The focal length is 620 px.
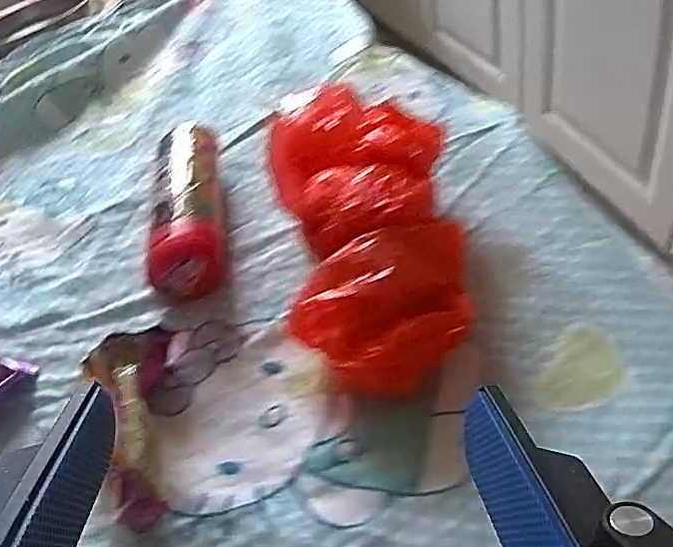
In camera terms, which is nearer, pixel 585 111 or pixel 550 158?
pixel 550 158

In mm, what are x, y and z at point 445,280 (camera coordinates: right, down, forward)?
(36, 2, 202)

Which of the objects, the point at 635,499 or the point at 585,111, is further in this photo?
the point at 585,111

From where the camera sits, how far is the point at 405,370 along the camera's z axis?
0.191 meters

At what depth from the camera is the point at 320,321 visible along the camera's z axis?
0.650 ft

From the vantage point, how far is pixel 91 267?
267mm

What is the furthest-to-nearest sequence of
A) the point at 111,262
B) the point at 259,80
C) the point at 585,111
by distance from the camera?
the point at 585,111 → the point at 259,80 → the point at 111,262

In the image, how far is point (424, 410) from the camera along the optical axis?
19.9 centimetres

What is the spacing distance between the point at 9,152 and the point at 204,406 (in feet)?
0.823

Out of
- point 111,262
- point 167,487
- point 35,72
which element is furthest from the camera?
point 35,72

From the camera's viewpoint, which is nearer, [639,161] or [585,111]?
[639,161]

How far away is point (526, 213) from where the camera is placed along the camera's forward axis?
25.4cm

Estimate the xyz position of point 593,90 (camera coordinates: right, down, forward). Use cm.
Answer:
(40.0, -27.5, 85.9)

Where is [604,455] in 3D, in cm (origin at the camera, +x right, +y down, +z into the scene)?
(8.5, 5.7, 17.5)

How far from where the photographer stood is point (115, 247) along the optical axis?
0.275 m

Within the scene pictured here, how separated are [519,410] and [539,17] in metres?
0.893

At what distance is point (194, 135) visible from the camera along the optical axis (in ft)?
0.937

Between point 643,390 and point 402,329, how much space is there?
0.290ft

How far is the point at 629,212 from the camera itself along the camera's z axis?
0.894 metres

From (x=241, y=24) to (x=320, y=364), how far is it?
1.002 feet

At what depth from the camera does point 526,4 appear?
0.919 m

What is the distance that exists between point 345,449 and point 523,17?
3.146 ft

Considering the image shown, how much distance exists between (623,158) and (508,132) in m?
0.676
